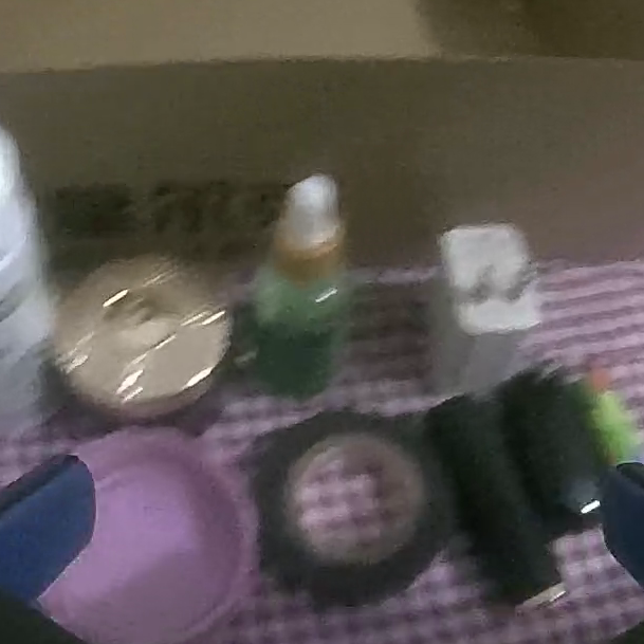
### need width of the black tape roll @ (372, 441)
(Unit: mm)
~61 millimeters

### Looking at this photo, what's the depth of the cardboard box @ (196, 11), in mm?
~401 millimeters

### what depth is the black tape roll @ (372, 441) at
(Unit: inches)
~10 inches

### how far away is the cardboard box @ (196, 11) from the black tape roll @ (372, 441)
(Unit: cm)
~26 centimeters

